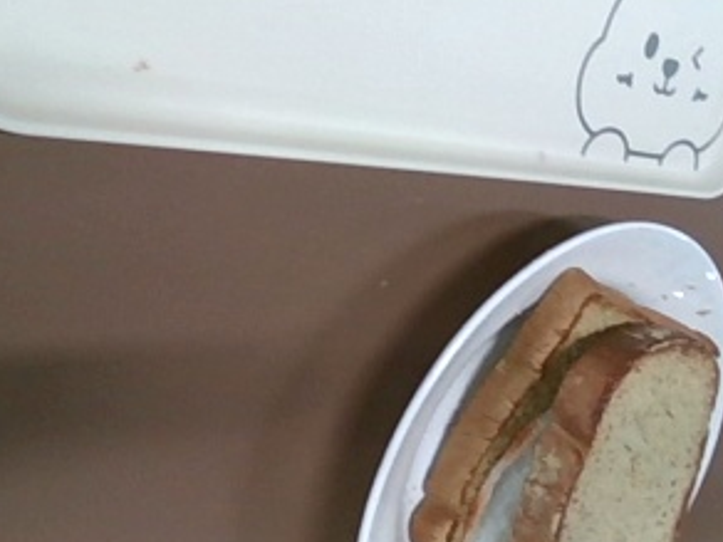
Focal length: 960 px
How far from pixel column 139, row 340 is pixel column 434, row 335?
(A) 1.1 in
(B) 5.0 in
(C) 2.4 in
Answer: (B) 5.0 in
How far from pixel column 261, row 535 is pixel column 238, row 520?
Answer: 0.6 in
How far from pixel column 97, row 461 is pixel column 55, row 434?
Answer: 0.7 in
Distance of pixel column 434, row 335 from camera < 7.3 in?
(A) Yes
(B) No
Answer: (B) No
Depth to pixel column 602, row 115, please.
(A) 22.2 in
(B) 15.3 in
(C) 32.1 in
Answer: (B) 15.3 in
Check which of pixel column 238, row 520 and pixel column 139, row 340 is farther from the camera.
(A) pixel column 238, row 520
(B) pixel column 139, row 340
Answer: (A) pixel column 238, row 520
